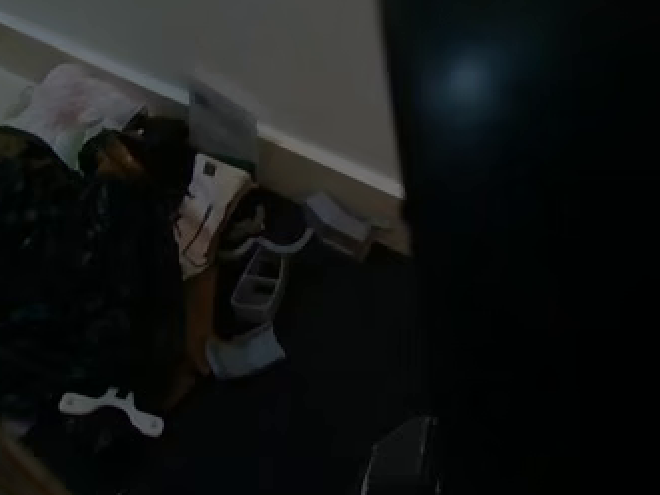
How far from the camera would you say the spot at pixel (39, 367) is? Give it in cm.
Looks like 75.4cm.
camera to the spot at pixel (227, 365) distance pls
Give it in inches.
Estimated at 30.1in.
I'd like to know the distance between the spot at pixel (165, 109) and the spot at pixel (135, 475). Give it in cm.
approx 38.0cm
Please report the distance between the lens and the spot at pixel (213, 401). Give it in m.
The spot at pixel (213, 401) sits about 0.754m away.
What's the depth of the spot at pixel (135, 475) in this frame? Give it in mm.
The spot at pixel (135, 475) sits about 720mm away.
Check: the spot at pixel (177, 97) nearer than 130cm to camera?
Yes
